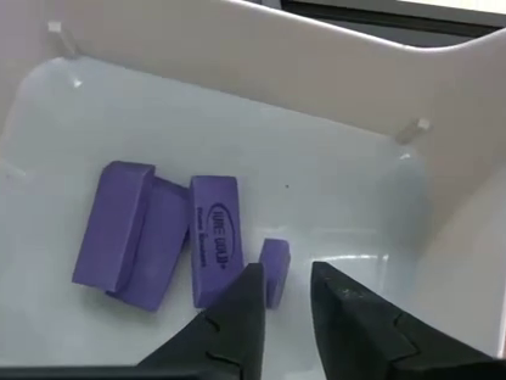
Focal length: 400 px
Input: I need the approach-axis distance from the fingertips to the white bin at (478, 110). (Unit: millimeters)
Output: 40
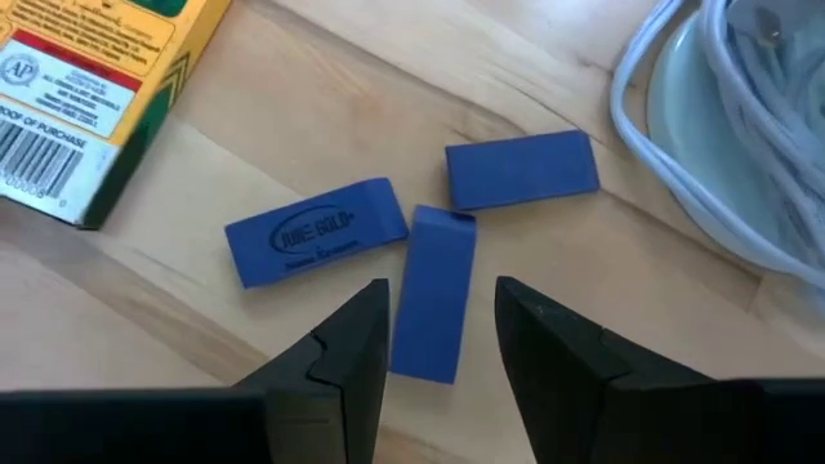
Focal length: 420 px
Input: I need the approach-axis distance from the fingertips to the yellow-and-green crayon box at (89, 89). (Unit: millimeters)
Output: 30
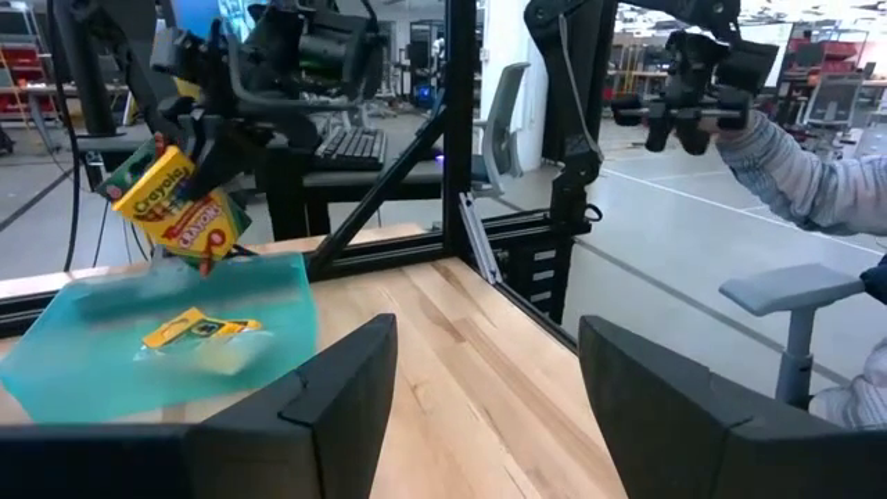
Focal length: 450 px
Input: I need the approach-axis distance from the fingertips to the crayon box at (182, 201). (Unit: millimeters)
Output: 303
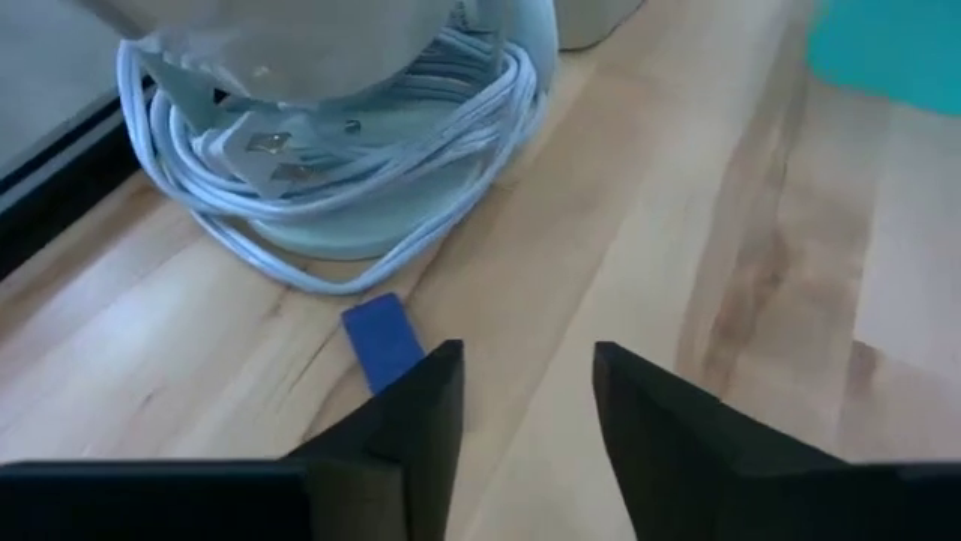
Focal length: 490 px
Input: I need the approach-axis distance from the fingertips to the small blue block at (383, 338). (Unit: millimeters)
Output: 47
